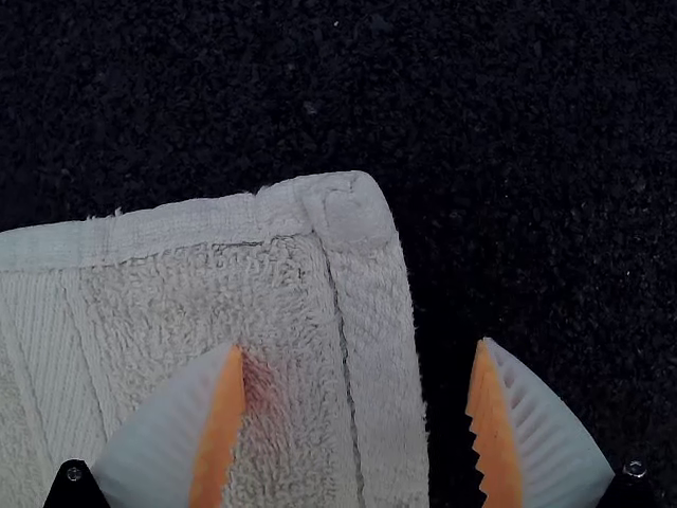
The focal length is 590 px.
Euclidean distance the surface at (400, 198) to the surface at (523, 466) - 2.3 inches.
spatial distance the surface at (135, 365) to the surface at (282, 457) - 1.4 inches.
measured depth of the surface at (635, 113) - 4.1 inches.
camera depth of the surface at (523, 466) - 4.1 inches.
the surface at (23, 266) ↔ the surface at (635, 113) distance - 5.4 inches.
